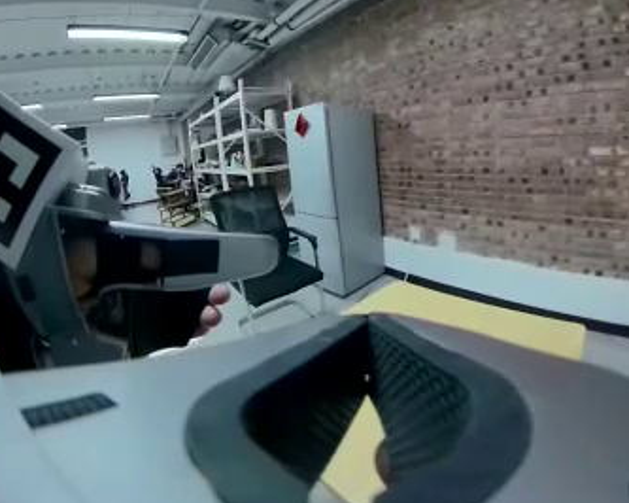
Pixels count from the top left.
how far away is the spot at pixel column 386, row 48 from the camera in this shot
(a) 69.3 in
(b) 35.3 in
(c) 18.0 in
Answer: a
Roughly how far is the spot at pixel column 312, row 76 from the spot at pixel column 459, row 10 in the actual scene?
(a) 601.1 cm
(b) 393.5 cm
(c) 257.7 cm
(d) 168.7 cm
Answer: d
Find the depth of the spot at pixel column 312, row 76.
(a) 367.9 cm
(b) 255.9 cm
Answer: b
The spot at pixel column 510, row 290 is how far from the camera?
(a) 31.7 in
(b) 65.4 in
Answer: b
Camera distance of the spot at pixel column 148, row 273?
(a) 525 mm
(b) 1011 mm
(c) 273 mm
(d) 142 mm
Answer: d
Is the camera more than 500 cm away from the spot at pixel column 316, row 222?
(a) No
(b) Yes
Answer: a
